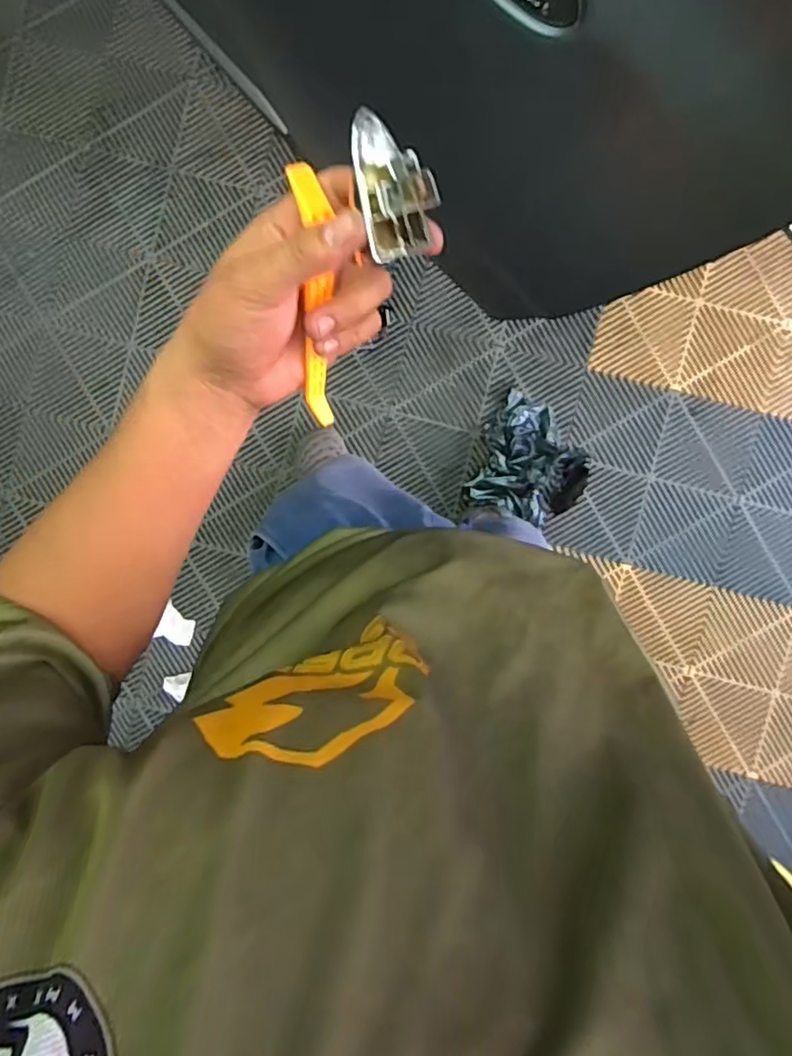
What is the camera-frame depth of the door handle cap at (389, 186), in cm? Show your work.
Edges: (363, 106), (401, 260)
Actual size across the view ≈ 6.8 cm
Size in pixels = √((401 - 363)² + (260 - 106)²) = 159 px
Focal length ≈ 630 px
Distance = focal length × actual size / size in pixels = 630 × 6.8 / 159 = 26.9 cm
